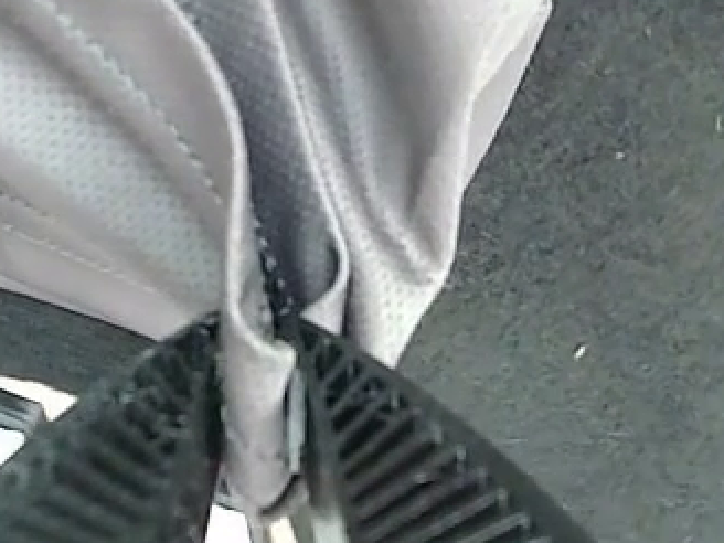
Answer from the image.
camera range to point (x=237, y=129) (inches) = 5
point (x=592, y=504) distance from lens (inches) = 9
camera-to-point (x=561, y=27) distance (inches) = 7
